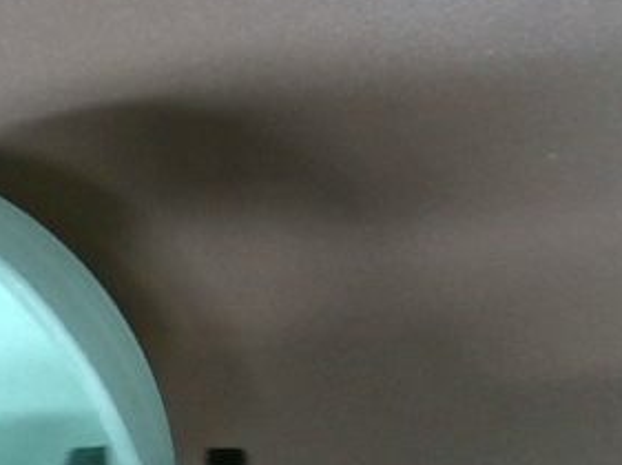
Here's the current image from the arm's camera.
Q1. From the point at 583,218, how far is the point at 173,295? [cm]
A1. about 8.0 cm

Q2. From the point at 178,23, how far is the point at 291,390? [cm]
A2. about 7.7 cm

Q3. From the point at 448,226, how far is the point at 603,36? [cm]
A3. about 4.3 cm

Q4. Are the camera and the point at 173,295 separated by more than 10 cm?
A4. yes

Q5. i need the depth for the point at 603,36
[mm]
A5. about 152 mm

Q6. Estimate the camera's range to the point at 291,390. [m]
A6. about 0.178 m

